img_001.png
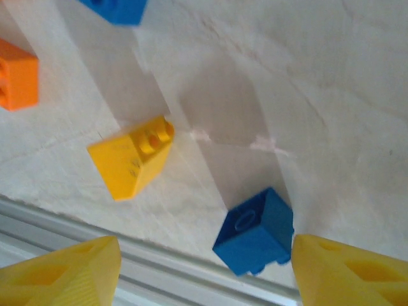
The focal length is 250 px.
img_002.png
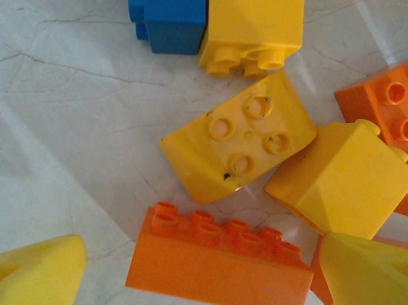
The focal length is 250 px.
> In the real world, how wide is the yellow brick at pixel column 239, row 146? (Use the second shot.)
About 0.031 meters.
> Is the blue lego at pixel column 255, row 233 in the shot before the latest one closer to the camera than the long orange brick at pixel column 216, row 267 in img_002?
No.
